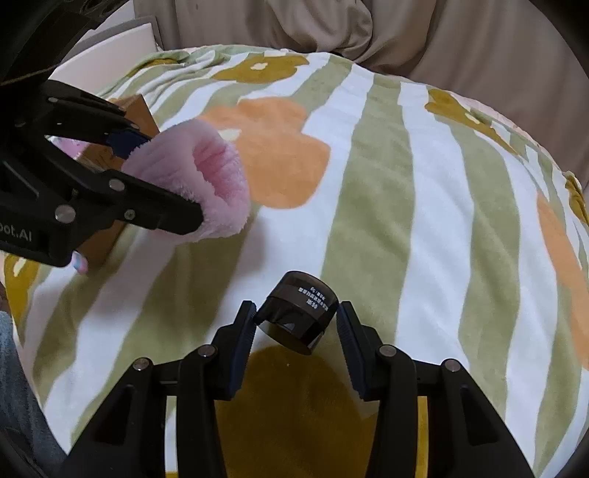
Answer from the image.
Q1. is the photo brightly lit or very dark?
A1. brightly lit

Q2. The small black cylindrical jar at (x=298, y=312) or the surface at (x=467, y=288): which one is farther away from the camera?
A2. The surface at (x=467, y=288)

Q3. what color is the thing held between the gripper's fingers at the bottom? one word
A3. black

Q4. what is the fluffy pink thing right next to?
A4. the black robot arm on the left

